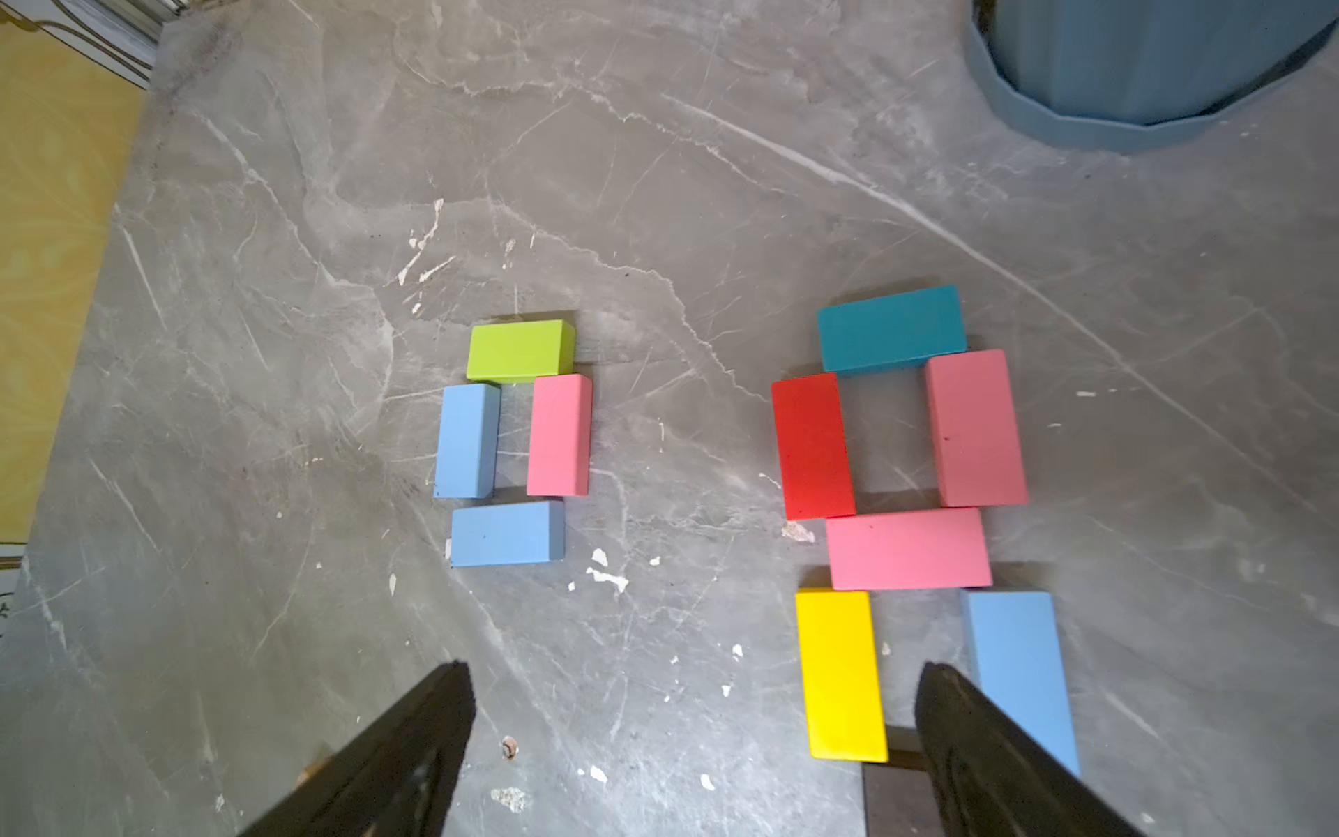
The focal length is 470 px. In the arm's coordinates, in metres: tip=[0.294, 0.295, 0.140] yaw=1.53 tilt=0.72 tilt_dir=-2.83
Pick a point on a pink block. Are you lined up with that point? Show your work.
Pink block: pixel (904, 550)
Where the gripper would land, going straight down: (768, 598)
Offset right in the image ≈ 0.057 m
Offset up in the image ≈ 0.021 m
Image right, in the arm's axes = (cos(yaw), sin(yaw)) = (cos(1.53), sin(1.53)) = (0.041, 0.999)
Image up, in the arm's axes = (-sin(yaw), cos(yaw)) = (-0.999, 0.041)
Move = offset right · image right + offset up · image up = 0.057 · (0.041, 0.999) + 0.021 · (-0.999, 0.041) = (-0.019, 0.058) m
New position = tip + move = (0.294, 0.295) + (-0.019, 0.058) = (0.275, 0.353) m
Distance to move = √((-0.019)² + 0.058²) = 0.061 m
Lined up (within 0.02 m)? 0.061 ≥ 0.02, so no
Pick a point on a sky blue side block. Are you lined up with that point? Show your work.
Sky blue side block: pixel (467, 437)
Where the gripper would land, going straight down: (768, 598)
Offset right in the image ≈ -0.161 m
Offset up in the image ≈ 0.073 m
Image right, in the arm's axes = (cos(yaw), sin(yaw)) = (cos(1.53), sin(1.53)) = (0.041, 0.999)
Image up, in the arm's axes = (-sin(yaw), cos(yaw)) = (-0.999, 0.041)
Move = offset right · image right + offset up · image up = -0.161 · (0.041, 0.999) + 0.073 · (-0.999, 0.041) = (-0.080, -0.158) m
New position = tip + move = (0.294, 0.295) + (-0.080, -0.158) = (0.214, 0.137) m
Distance to move = √((-0.080)² + (-0.158)²) = 0.177 m
Lined up (within 0.02 m)? 0.177 ≥ 0.02, so no
